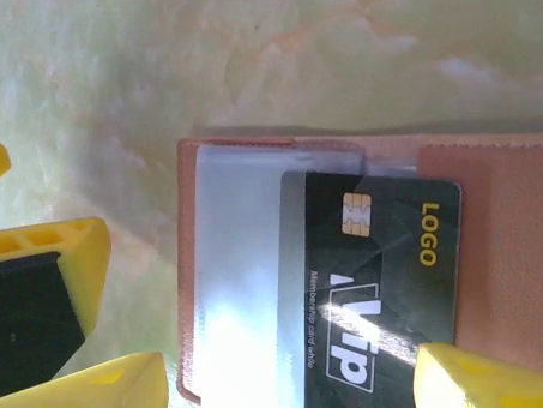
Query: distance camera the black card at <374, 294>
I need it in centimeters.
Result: 12.5 cm
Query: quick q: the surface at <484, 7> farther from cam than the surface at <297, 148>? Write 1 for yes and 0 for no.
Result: 0
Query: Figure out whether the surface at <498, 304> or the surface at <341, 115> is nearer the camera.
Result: The surface at <498, 304>
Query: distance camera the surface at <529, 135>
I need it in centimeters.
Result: 10.5 cm
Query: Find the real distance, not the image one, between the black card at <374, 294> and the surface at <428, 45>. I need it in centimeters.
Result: 6.7 cm
